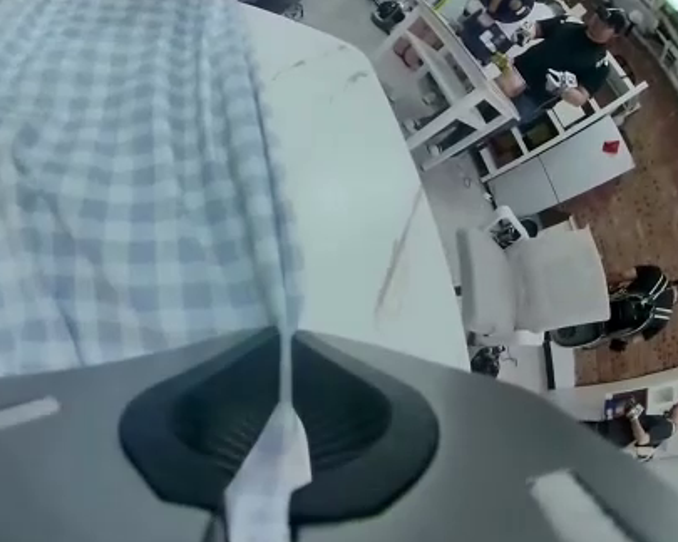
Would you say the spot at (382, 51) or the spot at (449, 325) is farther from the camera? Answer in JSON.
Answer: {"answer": "spot at (382, 51)"}
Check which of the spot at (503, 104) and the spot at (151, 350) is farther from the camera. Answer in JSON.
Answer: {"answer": "spot at (503, 104)"}
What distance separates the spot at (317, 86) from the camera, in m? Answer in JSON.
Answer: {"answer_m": 0.216}
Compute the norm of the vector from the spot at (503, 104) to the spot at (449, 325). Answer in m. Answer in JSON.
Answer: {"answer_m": 1.465}
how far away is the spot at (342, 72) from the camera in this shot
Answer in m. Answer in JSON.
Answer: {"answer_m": 0.249}
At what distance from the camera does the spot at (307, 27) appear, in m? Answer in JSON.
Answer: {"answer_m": 0.232}
